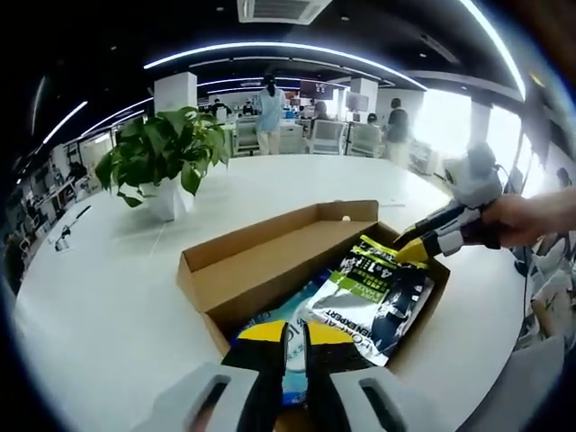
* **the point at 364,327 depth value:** 182 mm.
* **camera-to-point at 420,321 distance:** 179 mm.
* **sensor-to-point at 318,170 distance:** 763 mm.
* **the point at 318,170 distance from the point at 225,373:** 789 mm.
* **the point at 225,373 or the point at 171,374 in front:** The point at 225,373.
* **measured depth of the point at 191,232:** 397 mm.
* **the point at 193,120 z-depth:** 348 mm.
